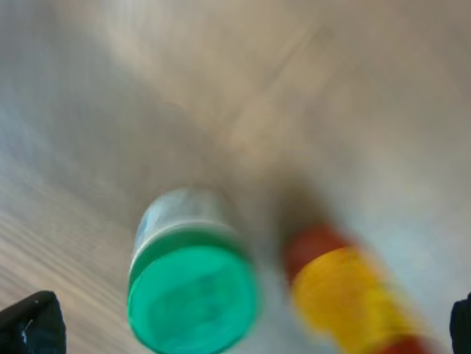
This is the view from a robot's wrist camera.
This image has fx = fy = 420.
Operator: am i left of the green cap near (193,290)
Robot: no
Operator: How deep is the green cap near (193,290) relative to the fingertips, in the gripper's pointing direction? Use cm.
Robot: About 9.0 centimeters.
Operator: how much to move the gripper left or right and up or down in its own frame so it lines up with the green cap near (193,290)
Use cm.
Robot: 3.5 centimeters left, 7.5 centimeters down.
